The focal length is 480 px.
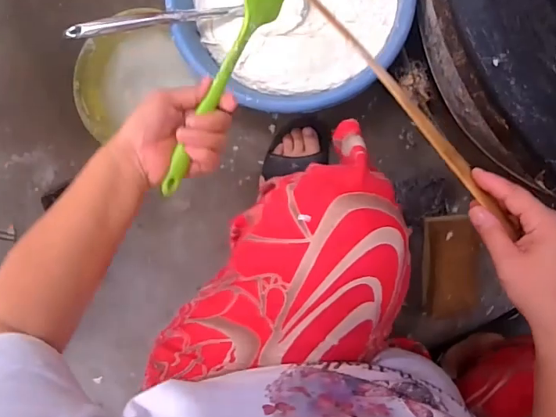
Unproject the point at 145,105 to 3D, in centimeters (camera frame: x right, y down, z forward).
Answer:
(-11.9, -9.0, 41.3)

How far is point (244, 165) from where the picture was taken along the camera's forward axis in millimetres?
758

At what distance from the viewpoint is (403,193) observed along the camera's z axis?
27.35 inches

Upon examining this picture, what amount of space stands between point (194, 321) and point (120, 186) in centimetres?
14.0

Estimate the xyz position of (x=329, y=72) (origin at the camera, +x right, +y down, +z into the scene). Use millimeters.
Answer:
(73, -186, 646)

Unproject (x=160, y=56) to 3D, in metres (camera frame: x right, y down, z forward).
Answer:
(-0.190, -0.241, 0.730)

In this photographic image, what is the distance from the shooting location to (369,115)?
0.742 metres

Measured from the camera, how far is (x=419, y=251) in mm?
741

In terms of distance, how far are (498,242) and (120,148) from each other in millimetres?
328

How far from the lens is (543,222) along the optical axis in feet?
1.075

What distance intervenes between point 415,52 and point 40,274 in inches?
22.42

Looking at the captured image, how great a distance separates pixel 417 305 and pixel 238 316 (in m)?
0.447

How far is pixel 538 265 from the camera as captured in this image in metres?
0.325

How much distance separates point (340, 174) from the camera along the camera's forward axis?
35.8 cm

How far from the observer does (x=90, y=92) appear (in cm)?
71.4

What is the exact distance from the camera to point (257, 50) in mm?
650
